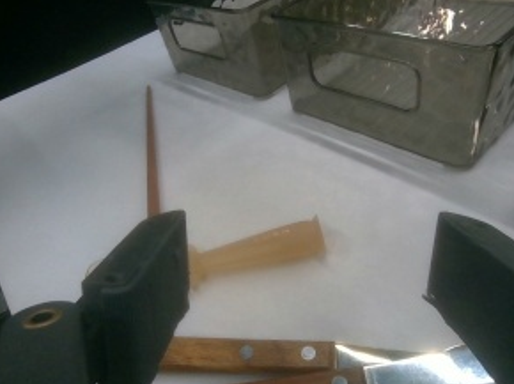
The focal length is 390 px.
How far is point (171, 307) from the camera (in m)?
0.084
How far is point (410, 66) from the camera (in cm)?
20.8
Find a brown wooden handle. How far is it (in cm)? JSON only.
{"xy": [225, 354], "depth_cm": 16.5}
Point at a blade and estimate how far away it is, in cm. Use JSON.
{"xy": [445, 372], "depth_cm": 14.0}
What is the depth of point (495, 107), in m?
0.211
